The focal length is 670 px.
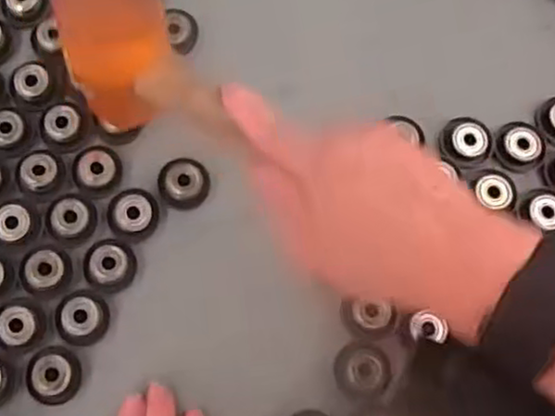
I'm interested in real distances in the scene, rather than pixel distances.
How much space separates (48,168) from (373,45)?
231mm

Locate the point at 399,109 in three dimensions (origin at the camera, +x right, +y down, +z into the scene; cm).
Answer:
(7.7, -6.3, 44.7)

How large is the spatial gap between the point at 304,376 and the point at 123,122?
0.610ft

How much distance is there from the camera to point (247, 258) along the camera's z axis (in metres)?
0.410

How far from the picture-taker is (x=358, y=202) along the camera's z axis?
0.977 ft

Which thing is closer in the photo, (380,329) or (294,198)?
(294,198)

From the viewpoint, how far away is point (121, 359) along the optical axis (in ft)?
1.262

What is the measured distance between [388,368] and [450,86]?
0.188 metres

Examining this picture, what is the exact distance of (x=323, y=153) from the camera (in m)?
0.303

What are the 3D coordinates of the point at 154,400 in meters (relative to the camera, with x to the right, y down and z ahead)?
(-0.070, 0.109, 0.379)

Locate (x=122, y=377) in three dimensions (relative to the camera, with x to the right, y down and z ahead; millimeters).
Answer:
(-89, 98, 383)

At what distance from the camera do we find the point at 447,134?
447 mm

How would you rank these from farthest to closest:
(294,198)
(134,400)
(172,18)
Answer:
(172,18) > (134,400) > (294,198)

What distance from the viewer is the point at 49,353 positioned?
0.373 m

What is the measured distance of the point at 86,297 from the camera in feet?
1.264

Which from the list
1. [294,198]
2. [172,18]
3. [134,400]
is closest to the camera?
[294,198]

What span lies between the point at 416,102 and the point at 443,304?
0.198 meters

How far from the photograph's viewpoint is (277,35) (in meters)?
0.457

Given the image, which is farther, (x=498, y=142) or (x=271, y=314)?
(x=498, y=142)

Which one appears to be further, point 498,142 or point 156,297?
point 498,142

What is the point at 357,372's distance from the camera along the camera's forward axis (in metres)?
0.400

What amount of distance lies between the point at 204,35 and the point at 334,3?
96mm

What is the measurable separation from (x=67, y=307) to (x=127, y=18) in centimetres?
16.9
